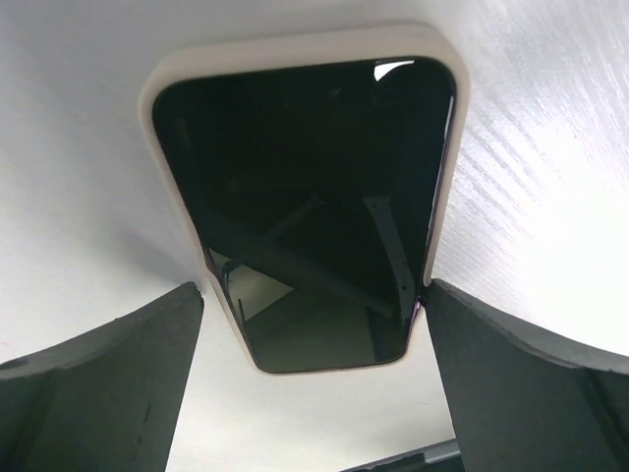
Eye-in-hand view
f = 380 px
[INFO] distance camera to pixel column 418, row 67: 0.085m
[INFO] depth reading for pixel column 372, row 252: 0.127m
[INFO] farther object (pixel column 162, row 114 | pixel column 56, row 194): pixel column 56, row 194
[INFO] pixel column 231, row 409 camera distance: 0.248m
